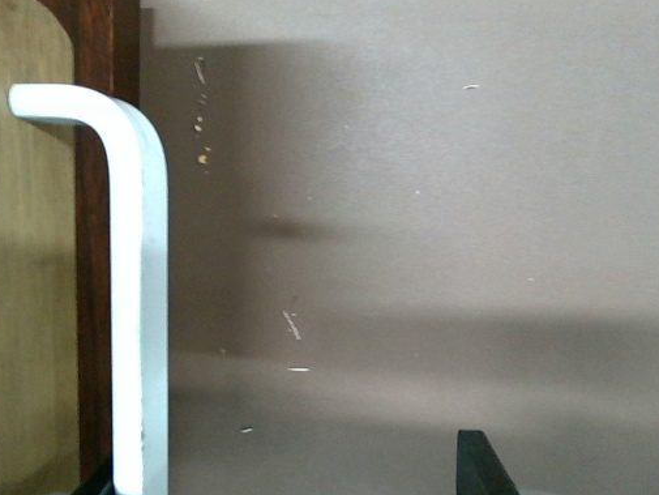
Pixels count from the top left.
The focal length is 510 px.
Prompt: I want to touch the handle seen at column 140, row 324. How should I move, in my own frame?
(A) left by 34 mm, down by 50 mm, back by 48 mm (B) right by 34 mm, up by 50 mm, back by 48 mm (C) left by 34 mm, up by 50 mm, back by 48 mm (D) right by 34 mm, down by 50 mm, back by 48 mm
Response: C

